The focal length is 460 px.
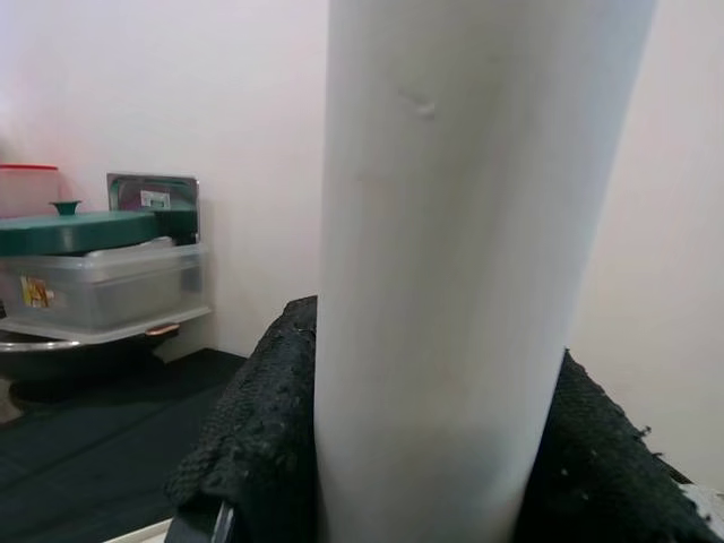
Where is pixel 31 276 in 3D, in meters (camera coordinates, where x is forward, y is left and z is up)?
(0.844, 0.622, -0.015)

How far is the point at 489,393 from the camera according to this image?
60 millimetres

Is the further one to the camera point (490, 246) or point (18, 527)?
point (18, 527)

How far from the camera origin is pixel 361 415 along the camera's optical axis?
0.06 meters

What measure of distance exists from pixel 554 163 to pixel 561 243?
1.2cm

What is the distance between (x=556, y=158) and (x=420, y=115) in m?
0.02

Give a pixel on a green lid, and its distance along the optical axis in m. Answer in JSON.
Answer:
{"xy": [85, 231], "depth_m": 0.799}

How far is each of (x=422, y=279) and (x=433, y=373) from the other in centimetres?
1.3

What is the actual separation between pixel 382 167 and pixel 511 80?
0.064ft

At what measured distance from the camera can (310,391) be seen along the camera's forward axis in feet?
0.21

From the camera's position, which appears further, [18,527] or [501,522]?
[18,527]

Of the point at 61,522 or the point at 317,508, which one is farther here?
the point at 61,522

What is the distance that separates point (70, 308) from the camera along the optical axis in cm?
82.6

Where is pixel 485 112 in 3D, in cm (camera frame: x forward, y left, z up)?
(5.8, -1.5, 2.0)

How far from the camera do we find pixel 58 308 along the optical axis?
83.8cm

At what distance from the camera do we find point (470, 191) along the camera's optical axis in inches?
2.41

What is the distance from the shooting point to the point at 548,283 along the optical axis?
66 mm

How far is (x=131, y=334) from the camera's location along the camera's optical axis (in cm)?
84.2
